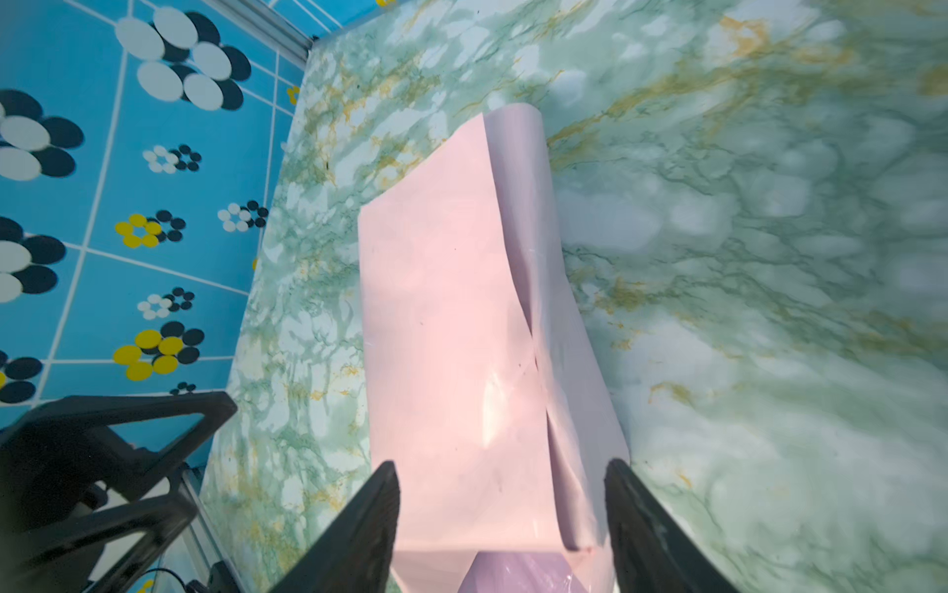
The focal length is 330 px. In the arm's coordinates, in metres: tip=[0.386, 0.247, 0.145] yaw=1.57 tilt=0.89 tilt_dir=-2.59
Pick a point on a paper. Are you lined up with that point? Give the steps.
Paper: pixel (445, 334)
Spot straight below the gripper: (566, 446)
Offset right in the image ≈ -0.066 m
Offset up in the image ≈ 0.047 m
Image right, in the arm's axes = (cos(yaw), sin(yaw)) = (cos(1.57), sin(1.57)) = (0.001, 1.000)
Image up, in the arm's axes = (-sin(yaw), cos(yaw)) = (-1.000, 0.001)
Move = offset right · image right + offset up · image up = -0.066 · (0.001, 1.000) + 0.047 · (-1.000, 0.001) = (-0.047, -0.066) m
Target = tip + move = (0.386, 0.247) + (-0.047, -0.066) = (0.339, 0.181) m
Length of the move = √((-0.047)² + (-0.066)²) = 0.081 m
Lined up (within 0.02 m)? 0.081 ≥ 0.02, so no
